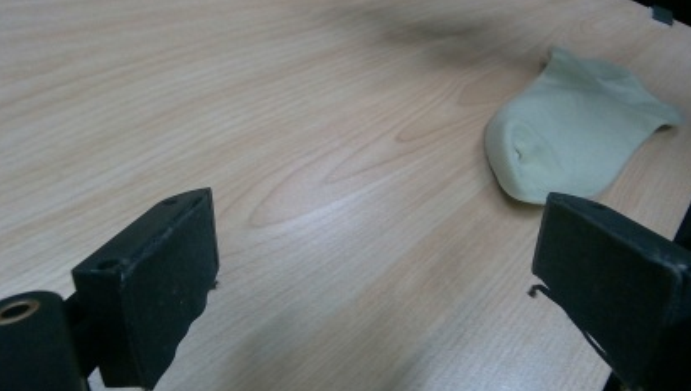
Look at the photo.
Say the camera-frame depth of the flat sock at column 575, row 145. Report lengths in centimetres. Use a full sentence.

The flat sock at column 575, row 145 has a depth from the camera of 20.8 cm.

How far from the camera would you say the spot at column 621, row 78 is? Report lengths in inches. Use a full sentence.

The range from the camera to the spot at column 621, row 78 is 10.6 in.

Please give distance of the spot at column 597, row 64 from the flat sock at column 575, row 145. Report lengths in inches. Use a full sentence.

The real-world distance between the spot at column 597, row 64 and the flat sock at column 575, row 145 is approximately 4.2 in.

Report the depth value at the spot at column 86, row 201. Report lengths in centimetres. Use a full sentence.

The estimated depth of the spot at column 86, row 201 from the camera is 13.5 cm.

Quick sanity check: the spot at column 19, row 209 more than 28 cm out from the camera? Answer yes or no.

no

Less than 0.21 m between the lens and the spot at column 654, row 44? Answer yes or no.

no

